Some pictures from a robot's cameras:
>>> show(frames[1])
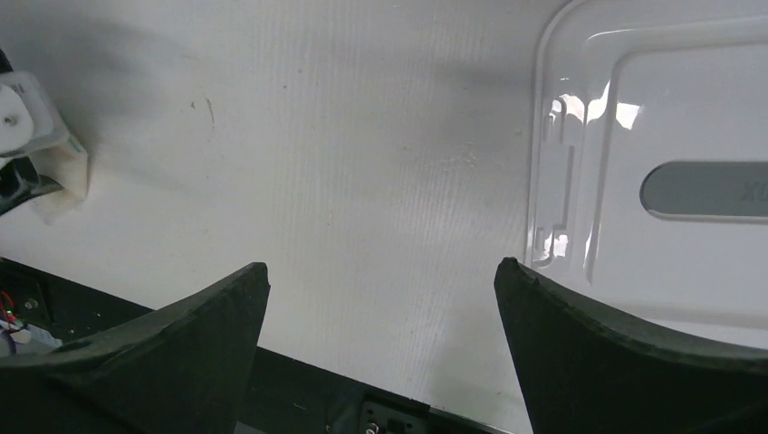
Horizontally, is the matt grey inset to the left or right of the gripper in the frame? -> right
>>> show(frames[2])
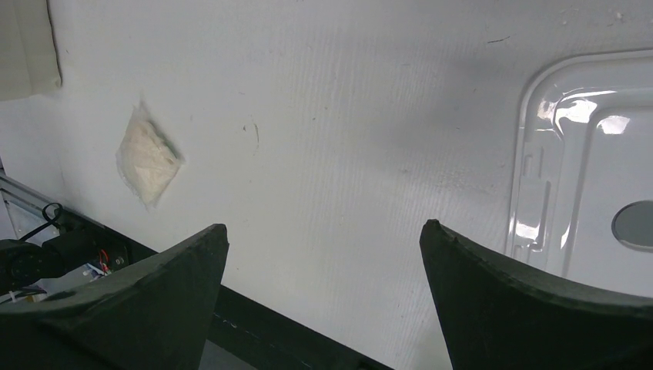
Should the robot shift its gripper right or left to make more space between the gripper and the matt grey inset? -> left
